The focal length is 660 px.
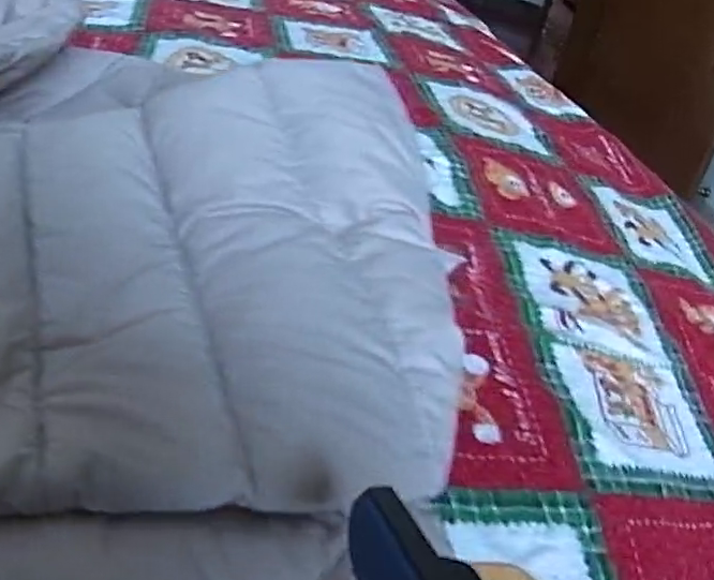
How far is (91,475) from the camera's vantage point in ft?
0.43

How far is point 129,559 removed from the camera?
126mm

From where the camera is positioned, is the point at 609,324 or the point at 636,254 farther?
the point at 636,254

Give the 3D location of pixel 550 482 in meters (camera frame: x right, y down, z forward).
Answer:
(0.069, 0.062, 0.210)

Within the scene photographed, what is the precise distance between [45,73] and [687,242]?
403 mm

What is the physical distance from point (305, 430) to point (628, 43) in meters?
2.57

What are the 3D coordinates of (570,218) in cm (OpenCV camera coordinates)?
(12.7, -4.1, 36.9)

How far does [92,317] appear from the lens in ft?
0.53

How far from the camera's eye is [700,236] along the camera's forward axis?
422 millimetres

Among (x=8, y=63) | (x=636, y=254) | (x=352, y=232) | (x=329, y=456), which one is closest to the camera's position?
(x=329, y=456)

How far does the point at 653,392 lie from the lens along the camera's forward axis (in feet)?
0.88

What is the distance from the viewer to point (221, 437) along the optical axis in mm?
144

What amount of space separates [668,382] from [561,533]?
0.12 m

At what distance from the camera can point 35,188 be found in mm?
193

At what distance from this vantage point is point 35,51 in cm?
24.6

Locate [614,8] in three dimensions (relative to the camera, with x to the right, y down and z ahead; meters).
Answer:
(1.102, -1.080, 2.315)

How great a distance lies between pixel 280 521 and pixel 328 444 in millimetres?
21

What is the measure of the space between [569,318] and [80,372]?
0.696 feet

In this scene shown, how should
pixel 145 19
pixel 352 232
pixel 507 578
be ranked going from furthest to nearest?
1. pixel 145 19
2. pixel 352 232
3. pixel 507 578

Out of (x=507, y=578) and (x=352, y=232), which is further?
(x=352, y=232)

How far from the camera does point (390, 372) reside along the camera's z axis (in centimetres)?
16.9

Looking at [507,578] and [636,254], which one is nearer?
[507,578]

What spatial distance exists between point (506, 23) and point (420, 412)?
4.22 metres
